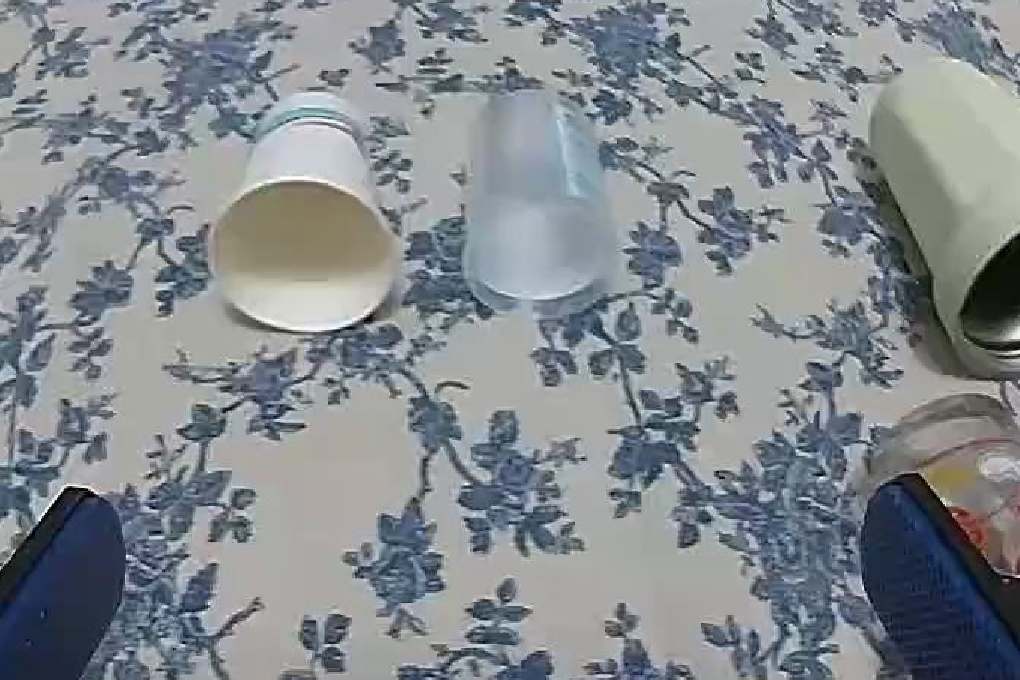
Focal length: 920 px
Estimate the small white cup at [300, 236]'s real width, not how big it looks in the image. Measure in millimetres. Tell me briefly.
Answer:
Best guess: 64 mm.
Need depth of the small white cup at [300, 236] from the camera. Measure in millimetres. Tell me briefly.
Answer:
Estimated at 334 mm.
